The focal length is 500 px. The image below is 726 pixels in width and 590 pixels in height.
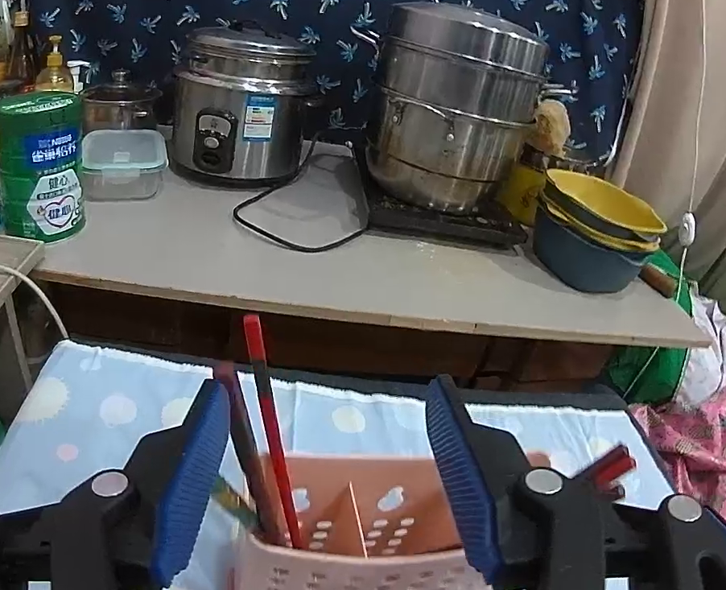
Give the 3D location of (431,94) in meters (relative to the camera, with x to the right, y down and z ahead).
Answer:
(0.105, -0.296, 0.691)

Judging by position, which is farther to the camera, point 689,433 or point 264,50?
point 689,433

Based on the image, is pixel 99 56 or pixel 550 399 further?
pixel 99 56

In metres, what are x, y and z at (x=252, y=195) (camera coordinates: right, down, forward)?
(-0.187, -0.169, 0.812)

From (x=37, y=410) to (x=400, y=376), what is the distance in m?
0.559

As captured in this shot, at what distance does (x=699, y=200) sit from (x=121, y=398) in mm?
1334

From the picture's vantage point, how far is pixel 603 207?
33.05 inches

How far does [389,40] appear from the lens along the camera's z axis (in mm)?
699

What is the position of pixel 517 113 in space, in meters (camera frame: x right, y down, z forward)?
(0.245, -0.277, 0.710)

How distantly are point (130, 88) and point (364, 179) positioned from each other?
519 millimetres

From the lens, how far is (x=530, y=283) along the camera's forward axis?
756 mm

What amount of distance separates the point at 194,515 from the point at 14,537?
0.118 ft

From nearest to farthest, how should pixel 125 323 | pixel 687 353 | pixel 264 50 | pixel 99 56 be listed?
1. pixel 125 323
2. pixel 264 50
3. pixel 687 353
4. pixel 99 56

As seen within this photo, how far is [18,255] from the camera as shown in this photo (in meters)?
0.482

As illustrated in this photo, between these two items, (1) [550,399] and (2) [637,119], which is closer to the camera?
(1) [550,399]

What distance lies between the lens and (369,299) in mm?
622

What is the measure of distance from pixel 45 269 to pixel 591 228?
2.523 ft

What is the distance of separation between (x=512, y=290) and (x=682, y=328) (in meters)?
0.346

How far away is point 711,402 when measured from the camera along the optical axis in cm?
81.3

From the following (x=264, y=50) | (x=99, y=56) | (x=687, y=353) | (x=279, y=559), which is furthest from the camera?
(x=99, y=56)

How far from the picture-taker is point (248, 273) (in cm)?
61.5

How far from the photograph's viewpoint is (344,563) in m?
0.207

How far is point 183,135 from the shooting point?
761 millimetres
